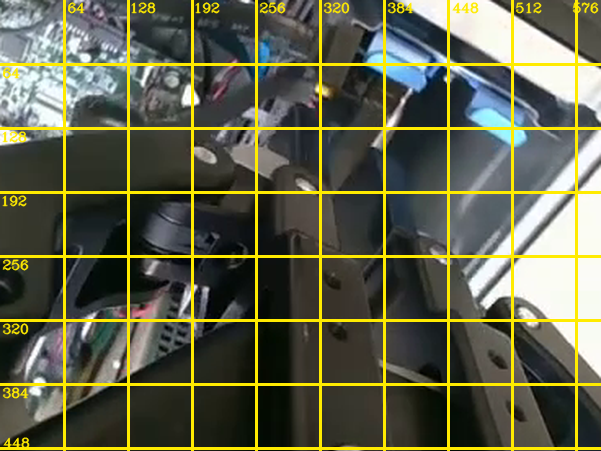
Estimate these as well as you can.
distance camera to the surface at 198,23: 13 cm.
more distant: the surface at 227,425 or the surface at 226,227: The surface at 226,227.
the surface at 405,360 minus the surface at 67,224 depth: 2 cm.
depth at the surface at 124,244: 11 cm.
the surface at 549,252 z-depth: 38 cm.
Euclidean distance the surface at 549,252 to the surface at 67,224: 34 cm.
